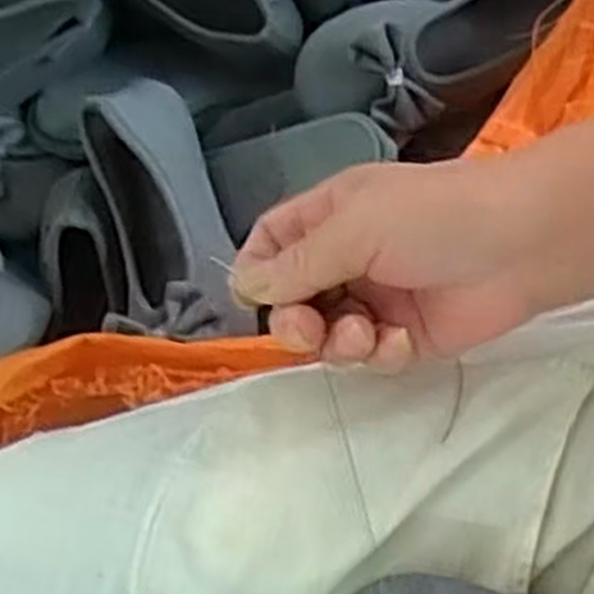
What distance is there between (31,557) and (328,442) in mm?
113

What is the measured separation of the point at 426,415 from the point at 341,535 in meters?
0.059

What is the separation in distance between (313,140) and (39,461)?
12.88 inches

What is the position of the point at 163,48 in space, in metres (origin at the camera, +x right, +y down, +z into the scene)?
(-0.105, -0.198, 0.819)

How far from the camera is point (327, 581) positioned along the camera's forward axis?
370 millimetres

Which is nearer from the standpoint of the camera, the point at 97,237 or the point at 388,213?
the point at 388,213

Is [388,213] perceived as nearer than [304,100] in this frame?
Yes

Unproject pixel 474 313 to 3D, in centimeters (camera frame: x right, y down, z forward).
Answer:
(6.5, 0.6, 36.8)

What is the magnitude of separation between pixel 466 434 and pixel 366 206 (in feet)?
0.325

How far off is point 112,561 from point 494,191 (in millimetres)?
191

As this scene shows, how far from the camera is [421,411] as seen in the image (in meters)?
0.398

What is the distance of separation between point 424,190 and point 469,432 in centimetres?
9.9

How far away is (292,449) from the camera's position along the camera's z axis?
0.392m

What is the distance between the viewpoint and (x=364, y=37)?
67.6cm

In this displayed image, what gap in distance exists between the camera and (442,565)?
0.376 metres

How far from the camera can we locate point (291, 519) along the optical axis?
14.73 inches

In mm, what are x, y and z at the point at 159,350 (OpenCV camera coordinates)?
(-76, 29, 585)

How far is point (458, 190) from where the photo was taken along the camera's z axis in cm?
35.1

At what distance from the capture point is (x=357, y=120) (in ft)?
2.206

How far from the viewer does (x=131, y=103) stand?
2.300 feet
